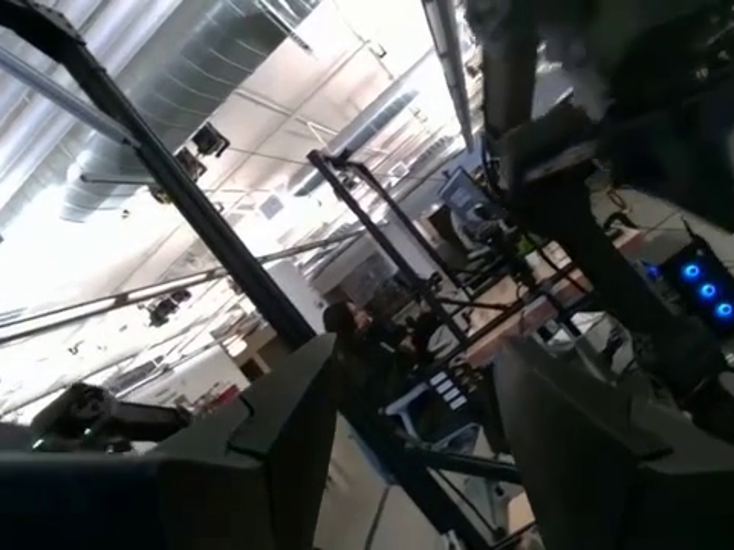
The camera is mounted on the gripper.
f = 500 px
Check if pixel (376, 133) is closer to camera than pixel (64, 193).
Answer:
No
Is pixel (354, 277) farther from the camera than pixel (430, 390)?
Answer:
Yes
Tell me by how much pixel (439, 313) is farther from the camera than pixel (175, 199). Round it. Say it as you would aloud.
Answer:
One hundred forty-two centimetres
